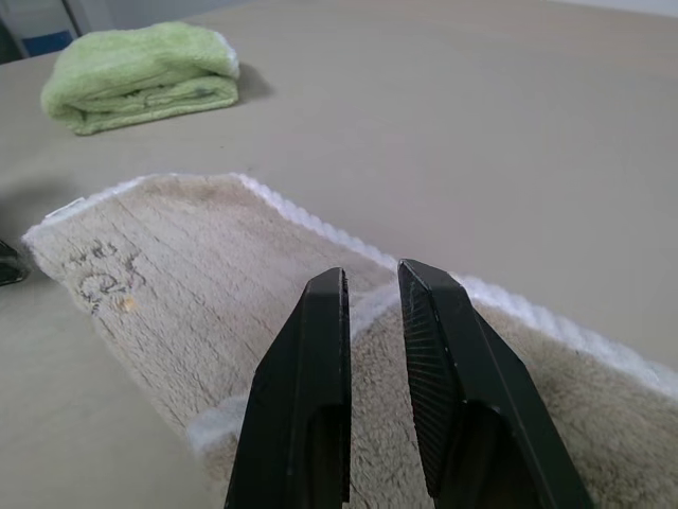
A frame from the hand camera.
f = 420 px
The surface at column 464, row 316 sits 71 mm from the camera.
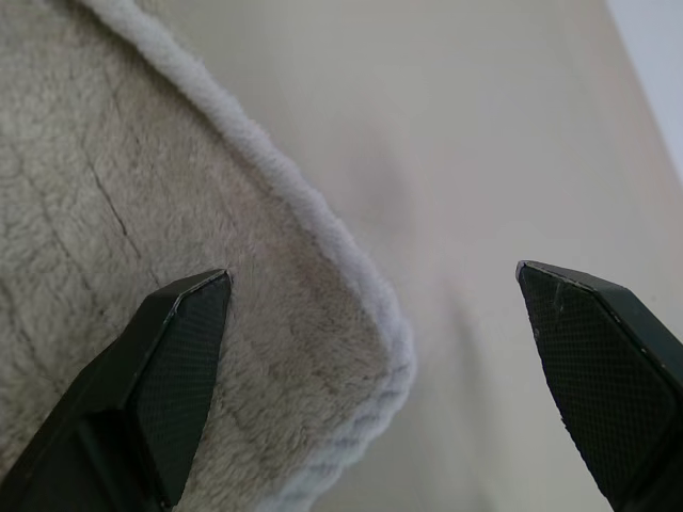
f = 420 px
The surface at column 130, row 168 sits 87 mm from the camera.
